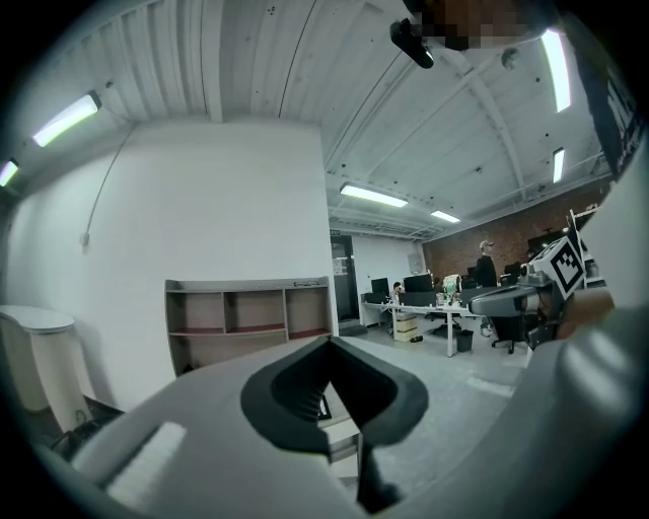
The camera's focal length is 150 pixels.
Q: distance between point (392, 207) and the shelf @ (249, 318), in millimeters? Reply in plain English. About 3318 mm, straight-line.
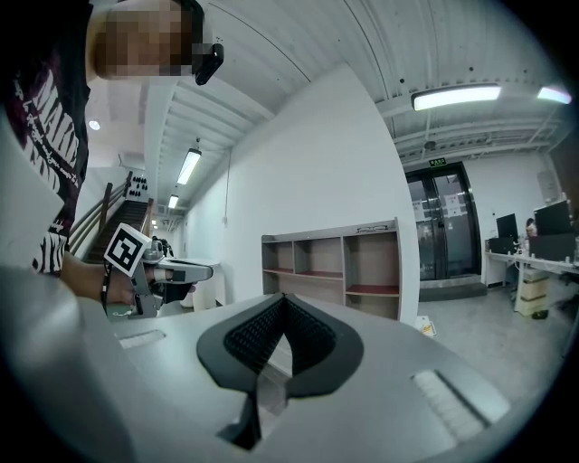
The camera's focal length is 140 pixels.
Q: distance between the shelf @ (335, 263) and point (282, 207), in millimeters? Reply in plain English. About 586 mm, straight-line.
